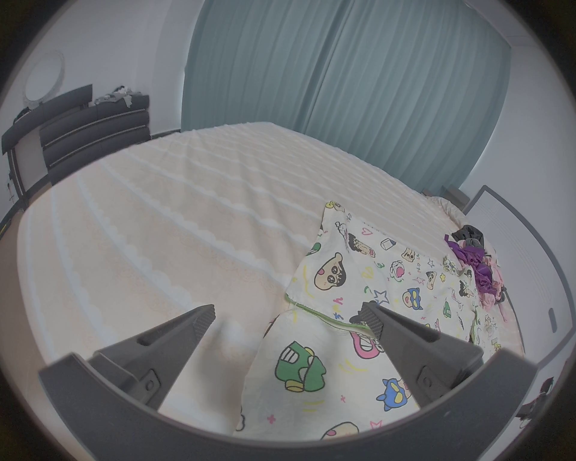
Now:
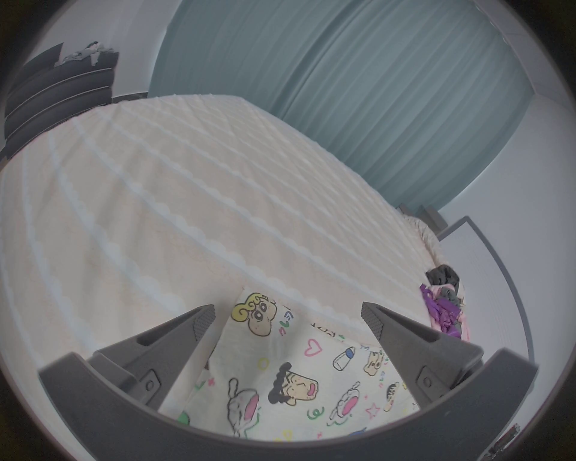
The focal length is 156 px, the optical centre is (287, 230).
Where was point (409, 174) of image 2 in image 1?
[422, 159]
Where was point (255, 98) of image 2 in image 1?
[278, 121]
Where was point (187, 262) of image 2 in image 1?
[297, 195]
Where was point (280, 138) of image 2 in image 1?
[312, 147]
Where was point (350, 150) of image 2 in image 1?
[366, 150]
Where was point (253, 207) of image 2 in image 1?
[316, 180]
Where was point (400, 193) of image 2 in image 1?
[419, 178]
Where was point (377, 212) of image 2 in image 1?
[397, 190]
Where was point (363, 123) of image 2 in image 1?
[372, 124]
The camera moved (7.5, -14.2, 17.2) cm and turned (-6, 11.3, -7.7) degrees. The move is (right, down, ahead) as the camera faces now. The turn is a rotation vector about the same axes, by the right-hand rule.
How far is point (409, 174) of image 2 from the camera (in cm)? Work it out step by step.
Same point in image 1: (422, 159)
Lens distortion: too large to triangulate
Estimated depth: about 107.1 cm
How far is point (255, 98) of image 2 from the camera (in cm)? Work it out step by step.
Same point in image 1: (278, 121)
Lens distortion: too large to triangulate
Estimated depth: about 96.8 cm
